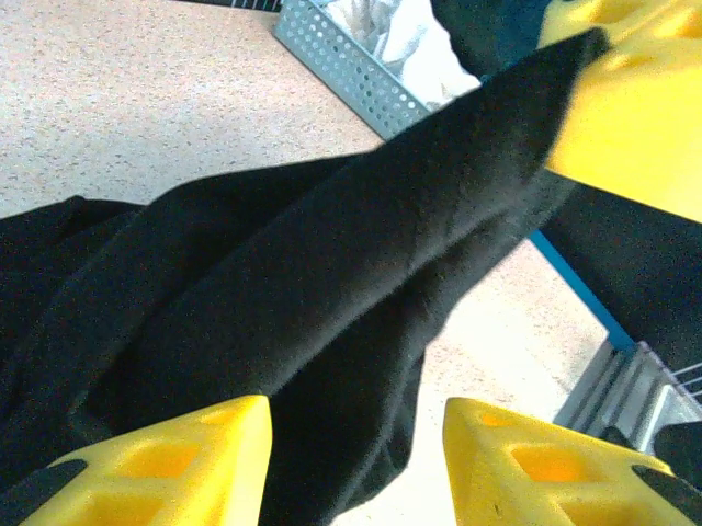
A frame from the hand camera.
The vector from the spot at pixel (x=91, y=42) to the black fabric located at (x=328, y=251) has a length of 505 mm.
The vector from the spot at pixel (x=416, y=473) to the spot at pixel (x=31, y=311) has a length of 297 mm.
The vector from the spot at pixel (x=534, y=100) to the spot at pixel (x=645, y=43) has a length of 22 mm.
